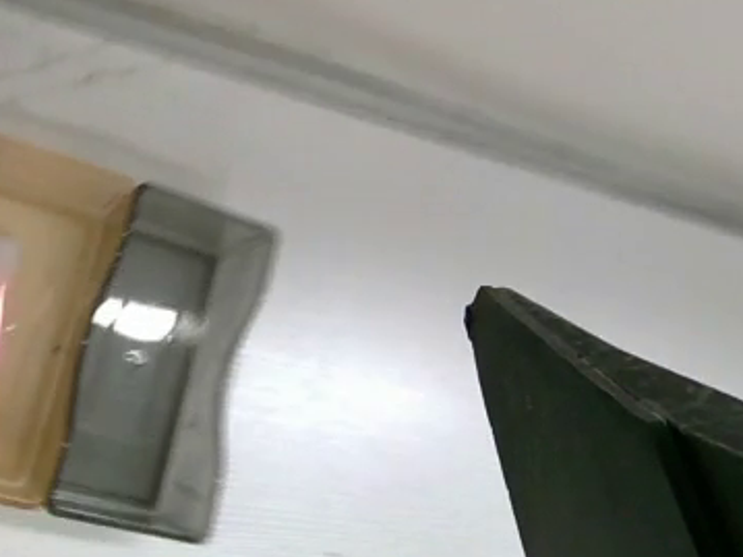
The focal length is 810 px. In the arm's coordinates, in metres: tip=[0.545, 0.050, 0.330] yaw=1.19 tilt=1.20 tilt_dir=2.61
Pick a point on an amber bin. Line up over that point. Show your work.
Amber bin: at (25, 390)
Going straight down, the gripper lands at: (36, 400)
Gap right in the image ≈ -0.005 m
Gap up in the image ≈ 0.005 m
Image right, in the arm's axes = (cos(yaw), sin(yaw)) = (cos(1.19), sin(1.19)) = (0.372, 0.928)
Image up, in the arm's axes = (-sin(yaw), cos(yaw)) = (-0.928, 0.372)
Move = gap right × image right + gap up × image up = -0.005 × (0.372, 0.928) + 0.005 × (-0.928, 0.372) = (-0.007, -0.003) m
Target = tip + move = (0.545, 0.050) + (-0.007, -0.003) = (0.538, 0.047) m
Distance to move = √((-0.007)² + (-0.003)²) = 0.008 m
Already lined up (within 0.02 m)? 0.008 < 0.02, so yes
